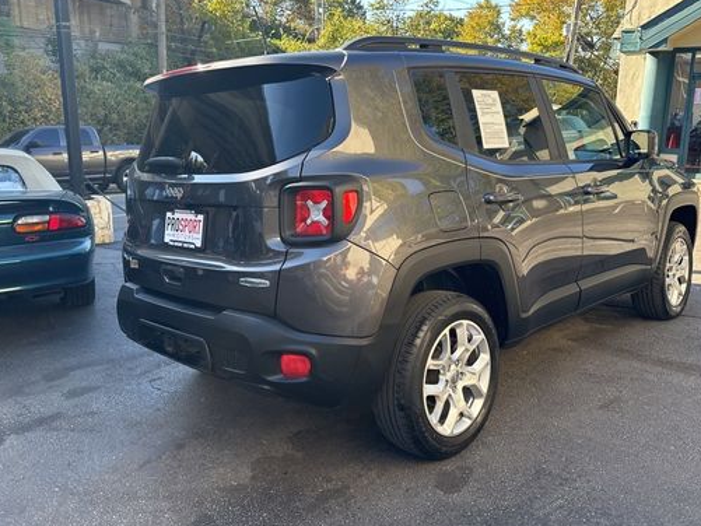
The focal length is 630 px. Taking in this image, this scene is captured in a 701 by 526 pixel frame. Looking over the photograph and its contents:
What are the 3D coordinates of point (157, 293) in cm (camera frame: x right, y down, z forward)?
(-100, 15, 324)

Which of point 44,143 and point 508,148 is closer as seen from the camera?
point 508,148

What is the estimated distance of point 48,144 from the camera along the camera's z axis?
14891 millimetres

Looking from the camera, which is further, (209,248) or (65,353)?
(65,353)

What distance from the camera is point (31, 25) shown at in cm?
2455

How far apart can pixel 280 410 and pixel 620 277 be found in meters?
2.53

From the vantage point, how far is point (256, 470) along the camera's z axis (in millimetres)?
3032

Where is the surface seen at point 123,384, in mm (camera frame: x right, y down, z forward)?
(-1461, 779, 4045)

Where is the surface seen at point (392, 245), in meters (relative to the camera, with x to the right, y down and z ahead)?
(0.18, -0.08, 2.71)

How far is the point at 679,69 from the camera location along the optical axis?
45.1ft

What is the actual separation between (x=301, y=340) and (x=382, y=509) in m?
0.82

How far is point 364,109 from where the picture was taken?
2.78m

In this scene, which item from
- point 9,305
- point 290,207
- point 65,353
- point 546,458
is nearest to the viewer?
point 290,207

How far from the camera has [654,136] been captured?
14.9 ft

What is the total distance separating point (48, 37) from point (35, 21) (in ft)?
6.78

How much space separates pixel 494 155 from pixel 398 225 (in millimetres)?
898

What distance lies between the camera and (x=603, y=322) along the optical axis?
17.1ft

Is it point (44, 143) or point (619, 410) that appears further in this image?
point (44, 143)

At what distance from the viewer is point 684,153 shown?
45.8 feet

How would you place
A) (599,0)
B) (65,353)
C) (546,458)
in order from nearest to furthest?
(546,458), (65,353), (599,0)

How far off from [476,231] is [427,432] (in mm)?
996

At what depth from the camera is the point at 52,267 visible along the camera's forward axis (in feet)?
15.7

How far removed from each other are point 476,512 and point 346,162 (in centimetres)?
159
